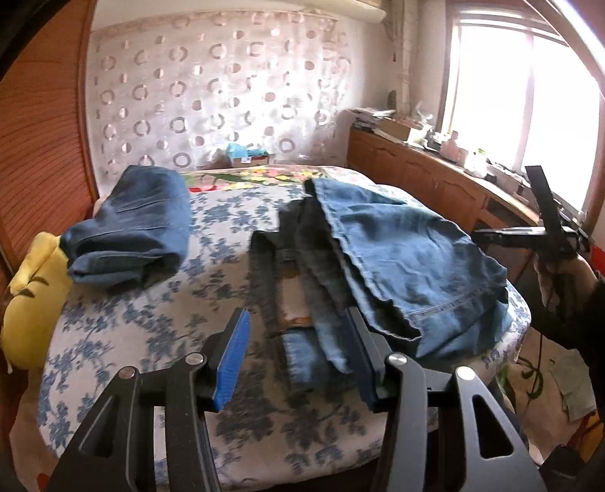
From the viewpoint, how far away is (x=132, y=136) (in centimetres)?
147.8

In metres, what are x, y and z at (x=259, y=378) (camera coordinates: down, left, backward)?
(0.111, 0.036, -0.176)

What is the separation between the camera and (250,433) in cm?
13.6

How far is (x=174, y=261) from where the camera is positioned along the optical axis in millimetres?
244

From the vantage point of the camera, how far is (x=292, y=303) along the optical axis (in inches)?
8.05

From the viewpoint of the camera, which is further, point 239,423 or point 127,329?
point 127,329

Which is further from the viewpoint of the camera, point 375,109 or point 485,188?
point 375,109

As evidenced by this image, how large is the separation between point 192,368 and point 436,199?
5.653ft

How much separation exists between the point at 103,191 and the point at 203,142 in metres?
1.060

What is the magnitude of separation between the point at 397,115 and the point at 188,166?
1.969 m

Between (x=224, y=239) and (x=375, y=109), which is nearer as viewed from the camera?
(x=224, y=239)

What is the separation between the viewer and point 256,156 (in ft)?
6.146

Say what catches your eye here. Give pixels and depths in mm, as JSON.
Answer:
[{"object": "floral-covered bed", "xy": [148, 325], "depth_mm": 198}]

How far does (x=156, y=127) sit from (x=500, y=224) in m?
2.539

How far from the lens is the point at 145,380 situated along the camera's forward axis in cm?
5.9

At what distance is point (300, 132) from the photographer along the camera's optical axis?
2.044 meters

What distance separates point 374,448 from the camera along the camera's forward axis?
13.1 cm

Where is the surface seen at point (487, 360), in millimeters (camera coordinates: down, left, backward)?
(129, -218, -192)
